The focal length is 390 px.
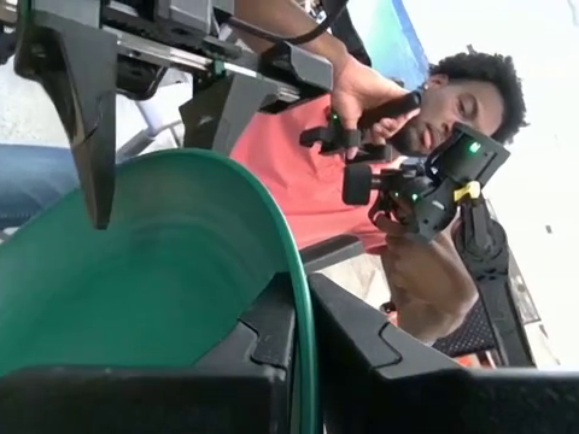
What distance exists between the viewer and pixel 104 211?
0.15 m

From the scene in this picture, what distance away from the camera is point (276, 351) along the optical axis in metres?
0.06

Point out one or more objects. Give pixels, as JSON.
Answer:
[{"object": "person", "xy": [293, 175]}]

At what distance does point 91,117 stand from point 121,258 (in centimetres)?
6.9

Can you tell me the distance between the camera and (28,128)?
142.5 centimetres

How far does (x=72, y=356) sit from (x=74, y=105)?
0.364 feet

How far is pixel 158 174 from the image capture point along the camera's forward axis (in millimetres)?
167

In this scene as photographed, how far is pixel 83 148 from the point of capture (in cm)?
14.5

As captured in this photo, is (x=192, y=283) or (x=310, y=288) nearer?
(x=310, y=288)

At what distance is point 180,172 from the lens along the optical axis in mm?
161

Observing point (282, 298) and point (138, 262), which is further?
point (138, 262)

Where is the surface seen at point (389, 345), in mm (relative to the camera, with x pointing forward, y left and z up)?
(65, -16, -21)

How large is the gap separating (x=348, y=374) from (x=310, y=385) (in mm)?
11

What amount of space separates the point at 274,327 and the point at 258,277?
63 millimetres

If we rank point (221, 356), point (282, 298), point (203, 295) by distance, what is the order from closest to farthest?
point (221, 356) → point (282, 298) → point (203, 295)

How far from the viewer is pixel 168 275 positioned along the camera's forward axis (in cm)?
16.7

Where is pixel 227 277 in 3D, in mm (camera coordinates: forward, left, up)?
(147, 24, -23)

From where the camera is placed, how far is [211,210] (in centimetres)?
15.1
